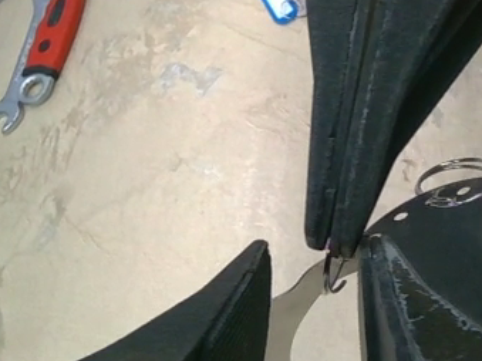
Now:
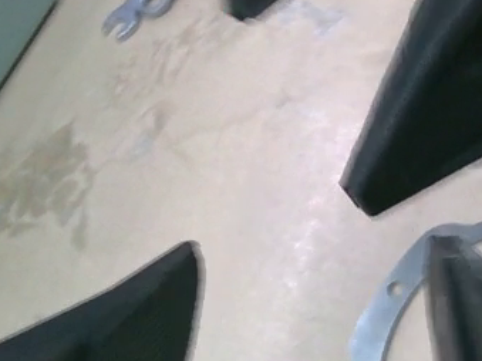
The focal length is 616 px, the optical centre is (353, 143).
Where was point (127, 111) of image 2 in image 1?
[24, 202]
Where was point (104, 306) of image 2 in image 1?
on the gripper
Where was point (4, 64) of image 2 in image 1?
out of view
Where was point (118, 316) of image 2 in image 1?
on the gripper
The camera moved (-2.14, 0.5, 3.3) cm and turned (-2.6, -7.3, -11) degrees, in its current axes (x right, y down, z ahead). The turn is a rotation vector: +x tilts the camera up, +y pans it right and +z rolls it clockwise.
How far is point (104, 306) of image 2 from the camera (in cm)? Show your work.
Same point in image 1: it moves with the camera, so can't triangulate
Depth: about 10.1 cm
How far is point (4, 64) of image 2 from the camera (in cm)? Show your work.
Same point in image 1: out of view, so can't triangulate
Depth: about 53.5 cm
